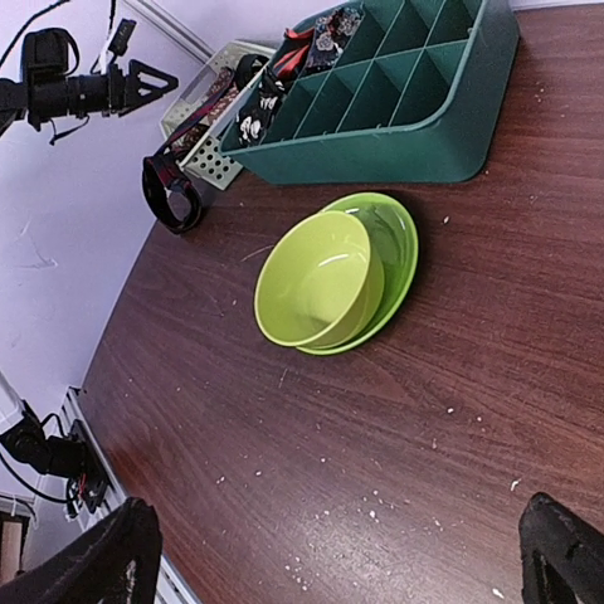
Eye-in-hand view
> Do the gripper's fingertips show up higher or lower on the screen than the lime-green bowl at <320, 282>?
Lower
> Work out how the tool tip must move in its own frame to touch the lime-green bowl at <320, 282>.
Left 0.5 in, then down 1.9 in, then forward 11.1 in
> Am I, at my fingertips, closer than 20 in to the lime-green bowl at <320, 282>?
Yes
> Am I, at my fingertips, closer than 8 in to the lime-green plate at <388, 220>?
No
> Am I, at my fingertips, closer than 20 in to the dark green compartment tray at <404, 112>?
Yes
